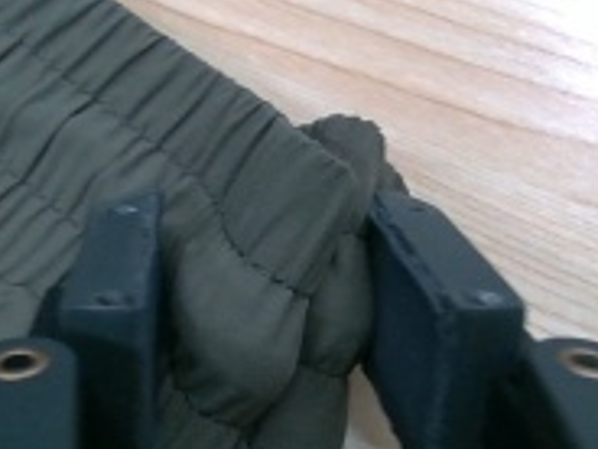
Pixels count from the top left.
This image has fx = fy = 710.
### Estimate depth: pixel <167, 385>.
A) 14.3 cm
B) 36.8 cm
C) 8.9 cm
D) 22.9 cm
C)

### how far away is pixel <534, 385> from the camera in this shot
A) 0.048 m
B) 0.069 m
B)

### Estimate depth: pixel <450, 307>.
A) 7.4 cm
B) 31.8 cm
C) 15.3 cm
A)

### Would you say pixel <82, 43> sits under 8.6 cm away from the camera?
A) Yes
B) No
B)

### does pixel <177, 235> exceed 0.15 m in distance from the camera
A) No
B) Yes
A)

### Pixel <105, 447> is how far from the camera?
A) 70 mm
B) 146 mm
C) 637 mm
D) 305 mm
A)

